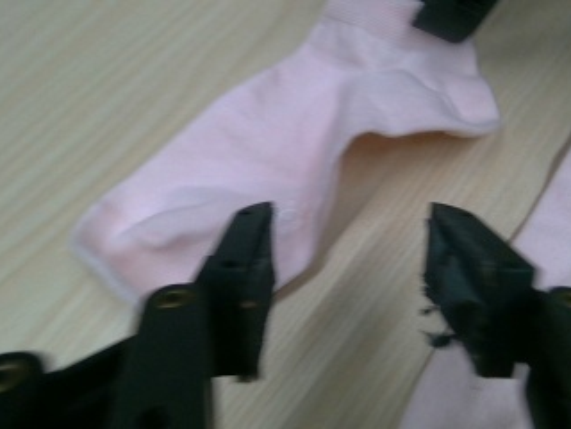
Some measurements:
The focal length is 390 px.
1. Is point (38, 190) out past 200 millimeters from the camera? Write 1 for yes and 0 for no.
0
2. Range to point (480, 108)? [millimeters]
Roughly 153 millimeters from the viewpoint.
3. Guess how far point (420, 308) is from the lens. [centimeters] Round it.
Point (420, 308) sits about 13 centimeters away.
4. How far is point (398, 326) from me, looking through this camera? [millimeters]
Close to 127 millimeters.
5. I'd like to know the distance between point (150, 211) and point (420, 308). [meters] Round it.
They're about 0.10 meters apart.
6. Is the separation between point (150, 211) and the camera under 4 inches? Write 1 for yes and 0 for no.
0
